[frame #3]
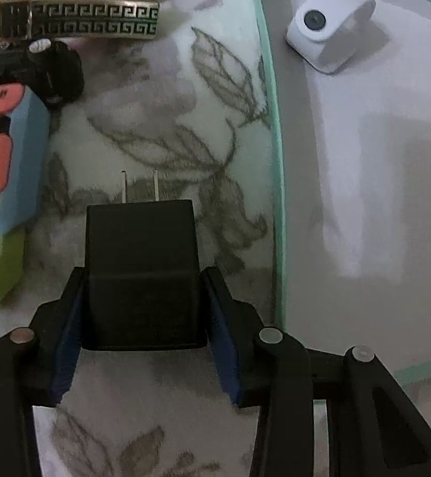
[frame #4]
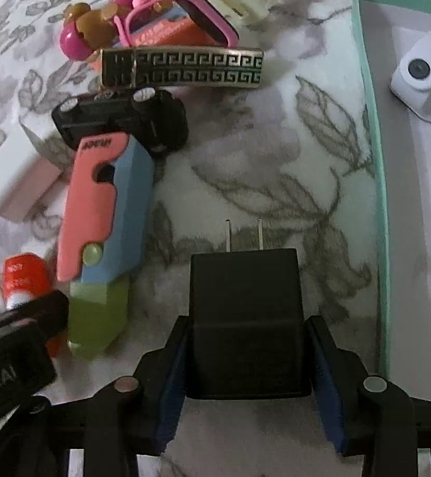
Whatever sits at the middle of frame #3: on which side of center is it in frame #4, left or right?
Right

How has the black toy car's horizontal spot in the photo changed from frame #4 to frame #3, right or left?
Left

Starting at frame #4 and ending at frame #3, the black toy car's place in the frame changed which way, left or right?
Left

